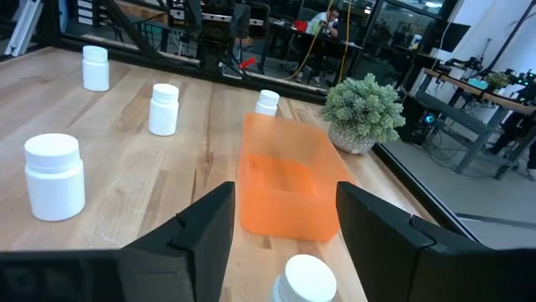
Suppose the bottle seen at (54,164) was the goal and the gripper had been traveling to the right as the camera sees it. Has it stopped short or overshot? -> overshot
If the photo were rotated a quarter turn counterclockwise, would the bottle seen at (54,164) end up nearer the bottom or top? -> bottom
